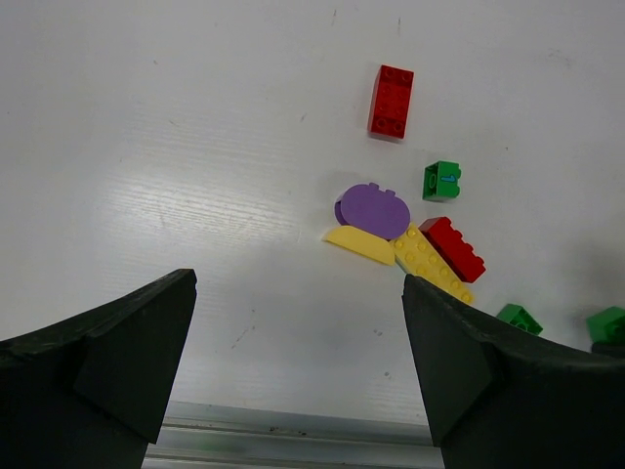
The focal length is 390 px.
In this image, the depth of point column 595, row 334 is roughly 0.34 m.
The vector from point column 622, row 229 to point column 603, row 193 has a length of 0.04 m.
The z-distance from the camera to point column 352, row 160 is 0.36 m.
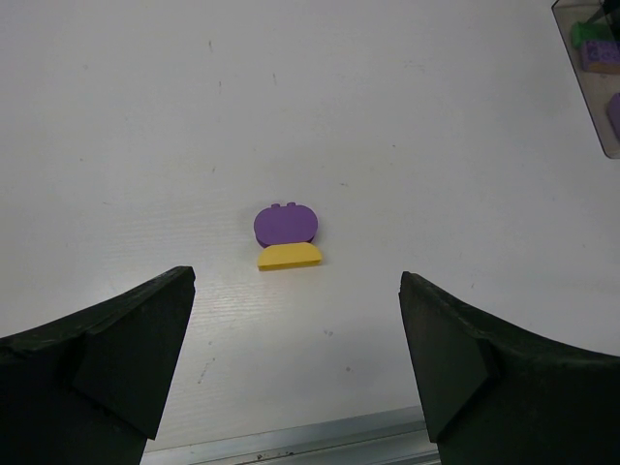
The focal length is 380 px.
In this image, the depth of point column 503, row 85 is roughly 0.48 m.
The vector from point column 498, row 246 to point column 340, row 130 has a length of 0.22 m.
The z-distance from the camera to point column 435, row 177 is 0.44 m.
